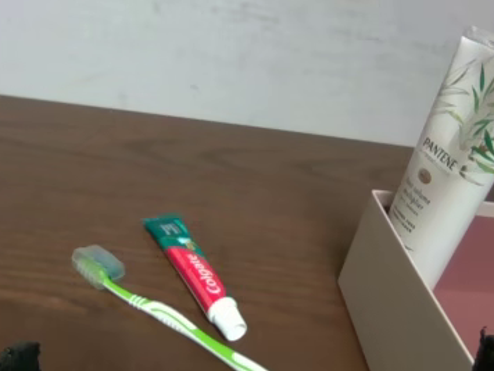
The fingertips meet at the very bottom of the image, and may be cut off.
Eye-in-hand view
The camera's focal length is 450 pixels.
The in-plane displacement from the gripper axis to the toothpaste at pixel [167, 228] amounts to 0.068 m to the left and 0.112 m down.
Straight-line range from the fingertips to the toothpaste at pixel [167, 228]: 0.288 m.
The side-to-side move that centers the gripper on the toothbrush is 0.107 m to the left.
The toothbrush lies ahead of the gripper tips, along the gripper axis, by 0.200 m.
